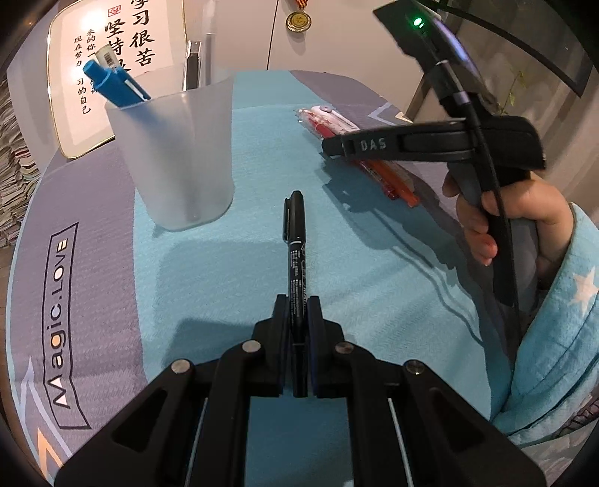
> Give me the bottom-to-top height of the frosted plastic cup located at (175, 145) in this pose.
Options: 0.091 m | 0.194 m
0.091 m
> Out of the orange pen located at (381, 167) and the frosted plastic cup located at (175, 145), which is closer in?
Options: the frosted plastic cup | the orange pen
the frosted plastic cup
